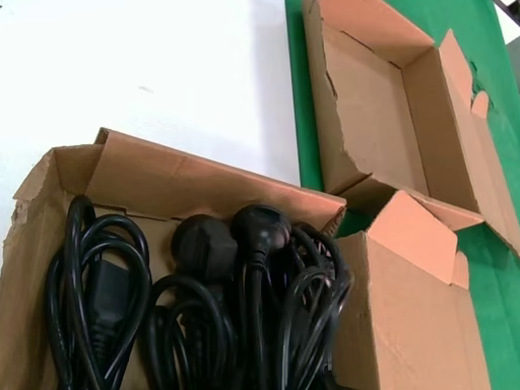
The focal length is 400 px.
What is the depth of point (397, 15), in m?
0.449
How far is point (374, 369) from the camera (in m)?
0.259
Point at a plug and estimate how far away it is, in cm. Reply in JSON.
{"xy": [203, 246], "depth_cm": 22.0}
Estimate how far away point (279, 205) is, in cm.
27.0
